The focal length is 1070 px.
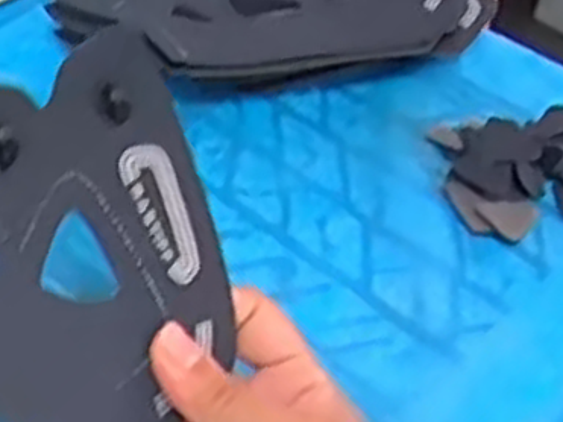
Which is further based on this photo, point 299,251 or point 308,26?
point 308,26

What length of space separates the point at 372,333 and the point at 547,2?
2198 millimetres

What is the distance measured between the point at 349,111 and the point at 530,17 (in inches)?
82.08

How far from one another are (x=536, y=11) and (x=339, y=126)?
2.106m

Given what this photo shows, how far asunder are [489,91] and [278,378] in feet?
1.049

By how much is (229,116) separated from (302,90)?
5.4 cm

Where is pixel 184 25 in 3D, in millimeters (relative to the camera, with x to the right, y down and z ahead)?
(-50, -97, 551)

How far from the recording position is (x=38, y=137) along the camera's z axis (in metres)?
0.305

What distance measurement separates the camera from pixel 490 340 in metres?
0.475

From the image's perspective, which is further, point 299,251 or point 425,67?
point 425,67

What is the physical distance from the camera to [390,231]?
1.708ft

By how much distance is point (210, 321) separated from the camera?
0.344 m

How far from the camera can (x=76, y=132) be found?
314 millimetres

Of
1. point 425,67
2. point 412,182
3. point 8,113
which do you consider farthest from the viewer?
point 425,67

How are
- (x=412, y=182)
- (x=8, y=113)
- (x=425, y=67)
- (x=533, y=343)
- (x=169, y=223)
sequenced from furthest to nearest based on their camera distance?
1. (x=425, y=67)
2. (x=412, y=182)
3. (x=533, y=343)
4. (x=169, y=223)
5. (x=8, y=113)

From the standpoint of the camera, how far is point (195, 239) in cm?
34.1

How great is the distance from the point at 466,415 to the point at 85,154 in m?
0.204

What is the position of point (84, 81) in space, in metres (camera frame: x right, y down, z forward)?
(-0.059, -0.039, 0.313)

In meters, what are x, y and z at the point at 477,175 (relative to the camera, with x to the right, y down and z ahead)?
(0.095, -0.018, 0.543)

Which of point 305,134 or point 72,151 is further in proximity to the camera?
point 305,134

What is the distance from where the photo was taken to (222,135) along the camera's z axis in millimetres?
562

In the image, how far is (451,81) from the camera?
24.53 inches

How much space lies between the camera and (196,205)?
0.341 meters
